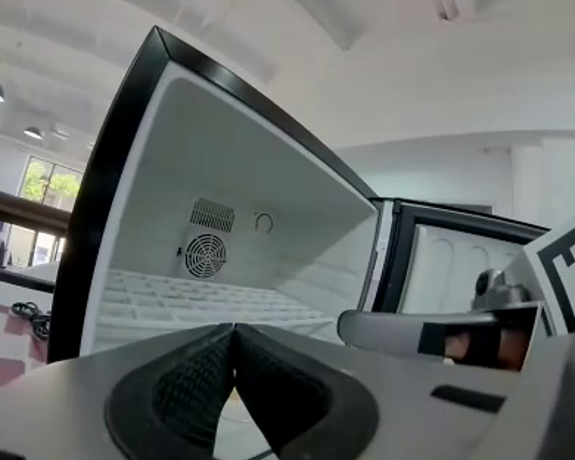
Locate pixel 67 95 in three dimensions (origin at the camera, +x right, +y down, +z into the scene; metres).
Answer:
(-3.158, -2.053, 1.933)

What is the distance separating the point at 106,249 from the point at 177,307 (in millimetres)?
141

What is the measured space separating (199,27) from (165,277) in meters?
3.058

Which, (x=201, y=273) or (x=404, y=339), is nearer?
(x=404, y=339)

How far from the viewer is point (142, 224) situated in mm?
288

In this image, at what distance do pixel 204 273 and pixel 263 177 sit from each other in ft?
0.679

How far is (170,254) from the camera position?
326mm

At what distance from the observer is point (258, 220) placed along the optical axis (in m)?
0.455

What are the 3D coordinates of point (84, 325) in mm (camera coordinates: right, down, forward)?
(-119, 62, 95)

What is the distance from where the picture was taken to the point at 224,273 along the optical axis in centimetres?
40.8

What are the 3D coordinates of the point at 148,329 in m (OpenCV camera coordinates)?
(-0.111, 0.086, 0.153)

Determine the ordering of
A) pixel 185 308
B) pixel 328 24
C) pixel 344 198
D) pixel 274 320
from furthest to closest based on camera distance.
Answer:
pixel 328 24, pixel 344 198, pixel 274 320, pixel 185 308

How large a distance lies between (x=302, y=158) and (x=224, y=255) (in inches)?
10.13

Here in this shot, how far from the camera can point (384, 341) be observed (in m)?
0.144

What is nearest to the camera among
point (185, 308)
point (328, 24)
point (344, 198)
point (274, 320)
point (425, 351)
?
point (425, 351)

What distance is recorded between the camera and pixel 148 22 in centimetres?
157.9

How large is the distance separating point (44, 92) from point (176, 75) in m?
4.261

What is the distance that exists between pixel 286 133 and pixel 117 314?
22.0 centimetres

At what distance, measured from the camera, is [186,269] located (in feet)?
1.144

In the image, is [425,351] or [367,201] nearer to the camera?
[425,351]

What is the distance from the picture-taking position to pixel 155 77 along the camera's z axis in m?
0.107

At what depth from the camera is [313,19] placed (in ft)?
6.228
